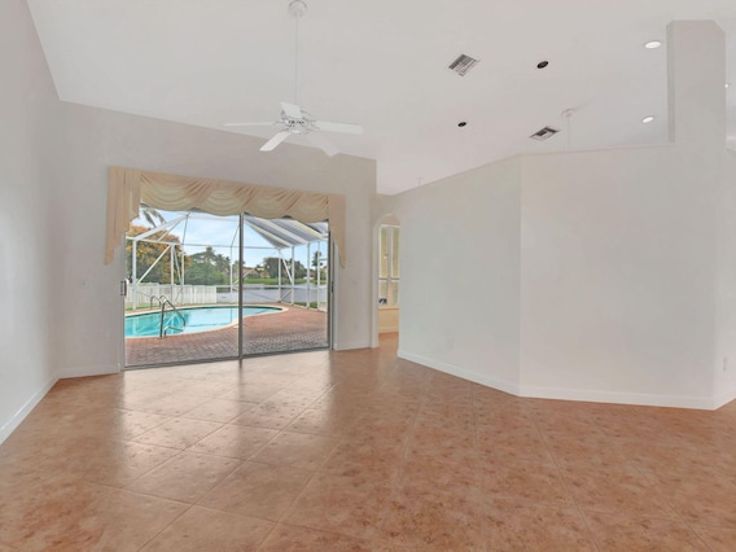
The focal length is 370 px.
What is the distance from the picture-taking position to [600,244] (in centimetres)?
360

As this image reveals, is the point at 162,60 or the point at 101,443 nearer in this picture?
the point at 101,443

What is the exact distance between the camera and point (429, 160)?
22.3 ft

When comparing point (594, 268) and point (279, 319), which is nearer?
point (594, 268)

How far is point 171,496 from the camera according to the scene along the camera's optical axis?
2.05m

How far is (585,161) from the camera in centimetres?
363

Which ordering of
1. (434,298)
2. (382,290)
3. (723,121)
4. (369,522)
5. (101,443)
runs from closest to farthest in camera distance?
(369,522) < (101,443) < (723,121) < (434,298) < (382,290)

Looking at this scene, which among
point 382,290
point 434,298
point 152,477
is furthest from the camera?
point 382,290

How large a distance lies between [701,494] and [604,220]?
7.73 feet

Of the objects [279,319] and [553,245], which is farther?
[279,319]

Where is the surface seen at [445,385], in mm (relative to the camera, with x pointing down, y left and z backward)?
(1228, -867, -4186)

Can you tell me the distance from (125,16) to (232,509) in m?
4.06

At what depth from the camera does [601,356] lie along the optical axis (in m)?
3.60

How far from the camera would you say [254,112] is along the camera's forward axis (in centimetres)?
478

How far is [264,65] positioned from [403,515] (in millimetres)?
4233

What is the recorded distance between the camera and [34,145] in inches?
138

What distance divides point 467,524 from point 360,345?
4.47 m

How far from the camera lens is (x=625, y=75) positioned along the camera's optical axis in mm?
4536

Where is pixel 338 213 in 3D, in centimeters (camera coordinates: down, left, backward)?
(-100, 46, -595)

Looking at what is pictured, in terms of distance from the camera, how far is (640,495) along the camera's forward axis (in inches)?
80.9

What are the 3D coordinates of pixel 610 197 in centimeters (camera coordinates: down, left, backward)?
(-75, -233, -356)

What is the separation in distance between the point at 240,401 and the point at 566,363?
3.24 metres

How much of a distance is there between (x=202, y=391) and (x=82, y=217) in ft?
8.41
